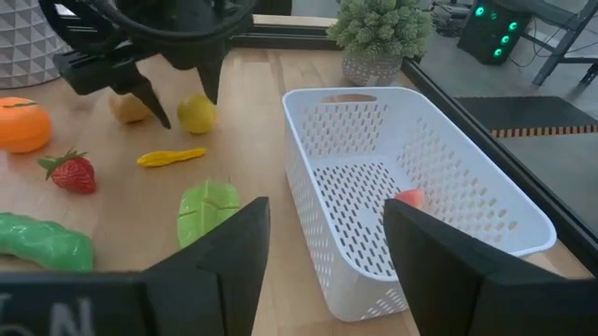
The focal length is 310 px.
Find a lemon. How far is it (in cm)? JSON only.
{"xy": [196, 111], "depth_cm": 34.2}
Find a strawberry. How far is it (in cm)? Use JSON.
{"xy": [69, 168], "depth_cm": 26.5}
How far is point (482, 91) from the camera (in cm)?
252.0
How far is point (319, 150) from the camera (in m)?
0.338
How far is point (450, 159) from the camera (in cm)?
27.9
